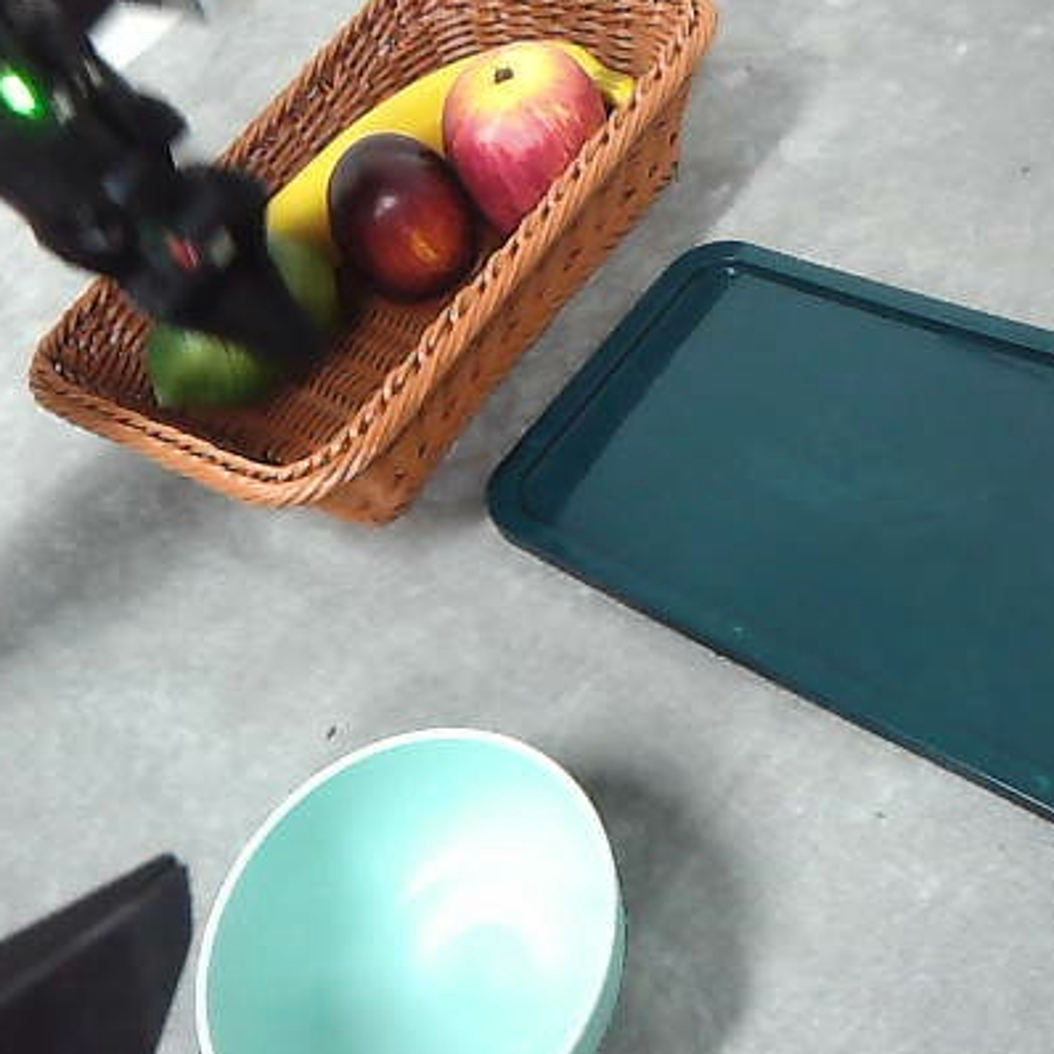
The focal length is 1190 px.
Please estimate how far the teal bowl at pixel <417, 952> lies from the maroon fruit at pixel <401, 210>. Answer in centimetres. ~29.6 centimetres
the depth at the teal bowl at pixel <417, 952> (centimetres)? Close to 37.3 centimetres.
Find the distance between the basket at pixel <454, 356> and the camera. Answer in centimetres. The basket at pixel <454, 356> sits about 43.6 centimetres away.
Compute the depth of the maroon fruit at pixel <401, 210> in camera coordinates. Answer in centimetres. Somewhere near 49.1 centimetres.
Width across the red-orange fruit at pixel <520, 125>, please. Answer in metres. I'd estimate 0.066 metres.
